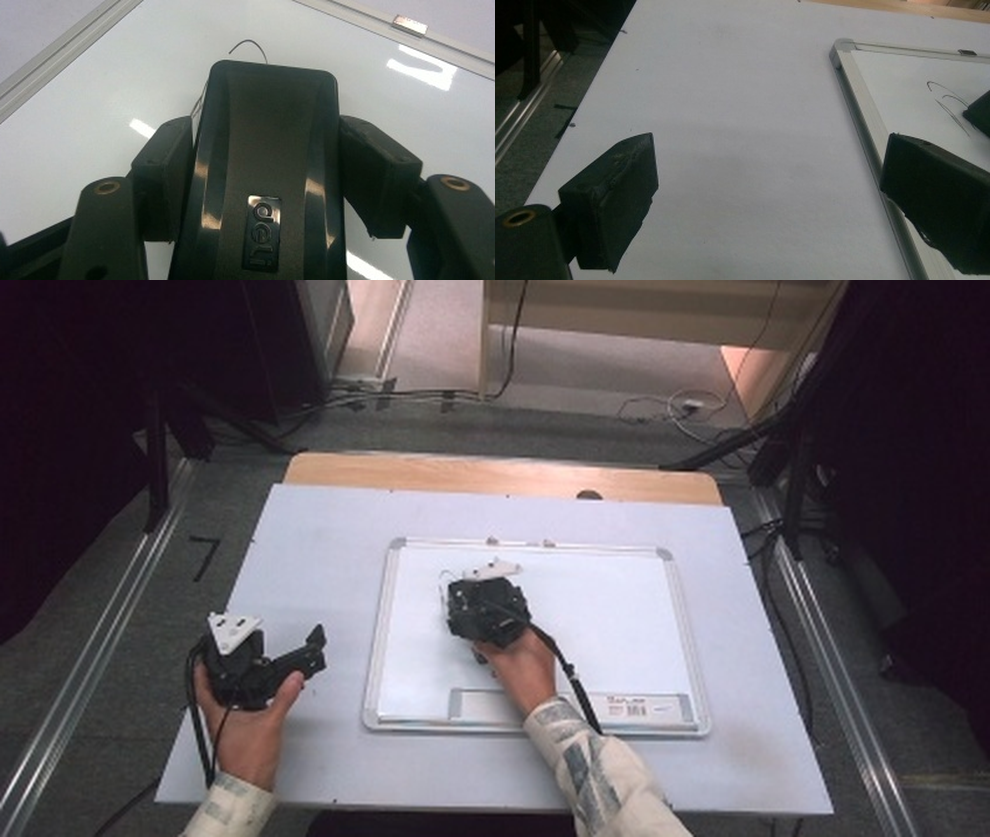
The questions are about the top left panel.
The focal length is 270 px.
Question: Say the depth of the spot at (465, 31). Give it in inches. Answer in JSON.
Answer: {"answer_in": 6.8}

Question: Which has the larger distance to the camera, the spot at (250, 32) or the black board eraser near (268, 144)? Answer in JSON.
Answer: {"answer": "spot at (250, 32)"}

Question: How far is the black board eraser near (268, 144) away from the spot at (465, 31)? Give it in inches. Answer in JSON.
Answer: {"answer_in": 6.9}

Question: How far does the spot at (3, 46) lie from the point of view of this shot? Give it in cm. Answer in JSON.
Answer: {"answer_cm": 15.6}

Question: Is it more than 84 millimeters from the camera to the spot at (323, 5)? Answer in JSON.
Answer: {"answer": true}

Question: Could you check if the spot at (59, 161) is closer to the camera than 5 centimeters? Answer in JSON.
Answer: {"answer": false}

